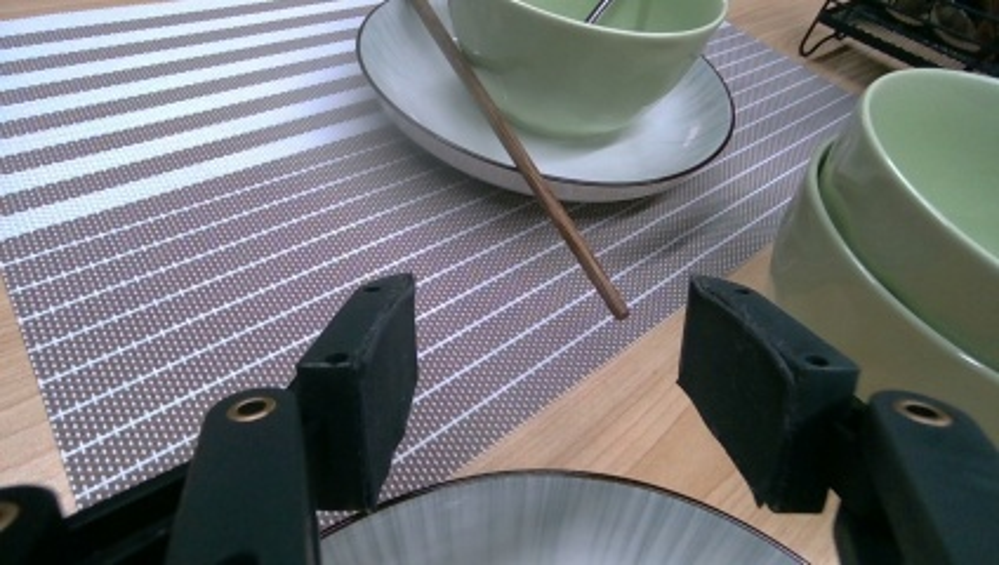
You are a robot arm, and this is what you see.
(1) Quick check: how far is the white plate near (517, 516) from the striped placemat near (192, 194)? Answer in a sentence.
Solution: As the crow flies, the white plate near (517, 516) to the striped placemat near (192, 194) is 0.173 m.
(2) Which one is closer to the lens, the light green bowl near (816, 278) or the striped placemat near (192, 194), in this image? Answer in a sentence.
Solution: Comparing the light green bowl near (816, 278) with the striped placemat near (192, 194), the nearer to the camera is the light green bowl.
